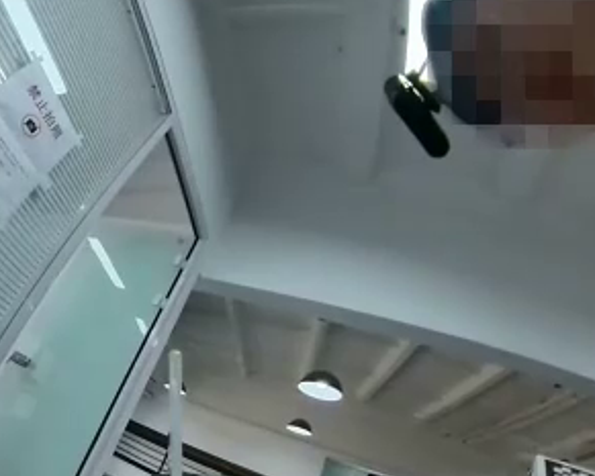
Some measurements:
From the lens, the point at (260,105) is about 2.71 m away.
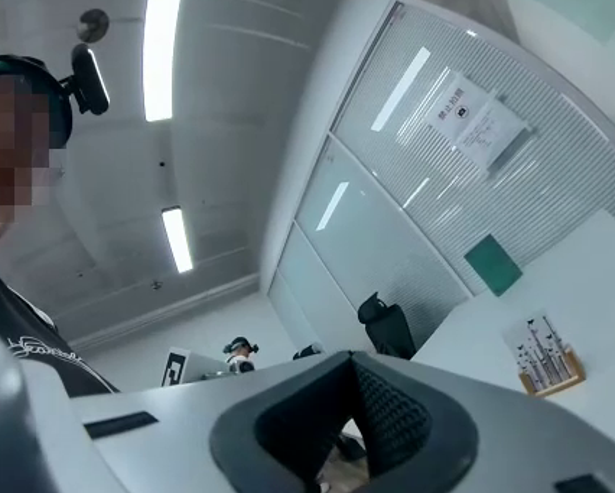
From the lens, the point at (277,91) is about 2.15 m away.
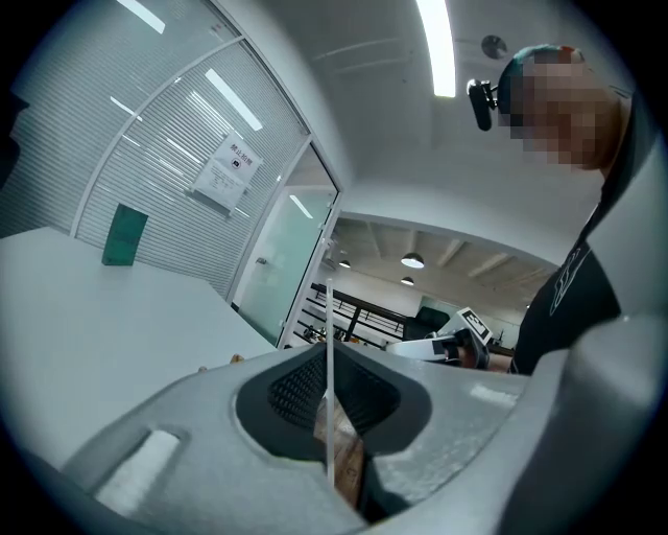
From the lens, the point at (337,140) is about 1.72 m away.
